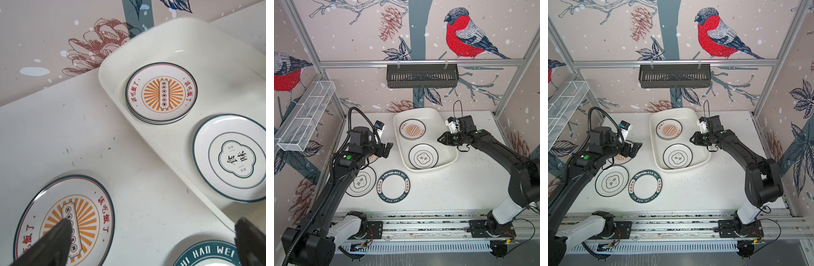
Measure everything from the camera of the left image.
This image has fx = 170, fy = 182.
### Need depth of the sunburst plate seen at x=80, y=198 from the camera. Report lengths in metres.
Approx. 0.338 m.

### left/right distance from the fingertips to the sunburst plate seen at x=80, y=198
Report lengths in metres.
Left by 0.143 m.

